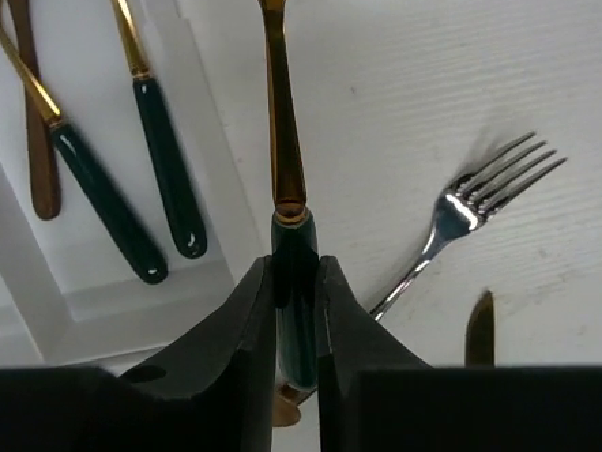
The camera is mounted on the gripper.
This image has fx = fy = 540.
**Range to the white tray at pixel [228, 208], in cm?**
25 centimeters.

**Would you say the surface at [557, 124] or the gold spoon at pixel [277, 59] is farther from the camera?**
The surface at [557, 124].

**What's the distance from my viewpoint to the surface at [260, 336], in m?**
0.10 meters.

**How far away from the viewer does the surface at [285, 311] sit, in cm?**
14 centimeters.

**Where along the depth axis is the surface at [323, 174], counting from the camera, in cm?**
25 centimeters.

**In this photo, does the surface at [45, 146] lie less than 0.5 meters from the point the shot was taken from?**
Yes.

